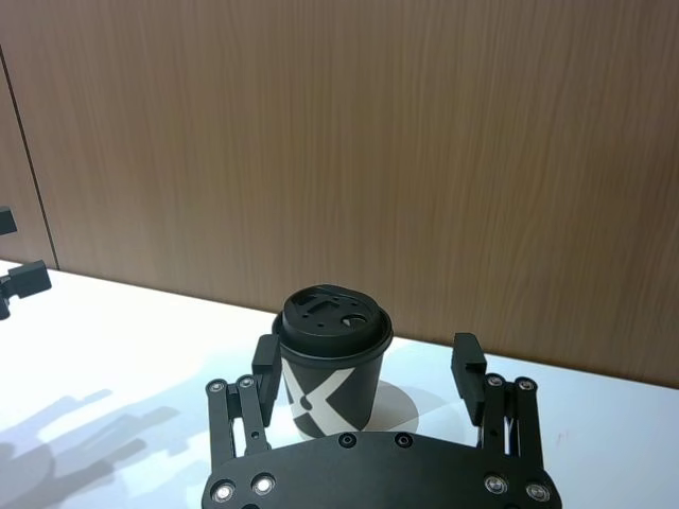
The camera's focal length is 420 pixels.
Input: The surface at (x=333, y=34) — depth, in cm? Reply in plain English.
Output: The distance between the camera and the surface at (x=333, y=34) comes out to 37.8 centimeters.
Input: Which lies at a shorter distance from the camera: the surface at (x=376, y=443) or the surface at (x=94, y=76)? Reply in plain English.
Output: Between the surface at (x=376, y=443) and the surface at (x=94, y=76), the lens is nearest to the surface at (x=376, y=443).
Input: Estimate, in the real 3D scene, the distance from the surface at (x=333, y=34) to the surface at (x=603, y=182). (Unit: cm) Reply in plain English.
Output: The 3D distance between the surface at (x=333, y=34) and the surface at (x=603, y=182) comes to 27.0 centimeters.
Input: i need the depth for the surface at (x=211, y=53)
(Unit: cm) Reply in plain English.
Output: The range from the camera to the surface at (x=211, y=53) is 42.3 centimeters.
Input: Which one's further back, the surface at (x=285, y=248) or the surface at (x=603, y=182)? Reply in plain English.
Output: Ranking the surface at (x=285, y=248) and the surface at (x=603, y=182) by depth, the farther comes out as the surface at (x=285, y=248).
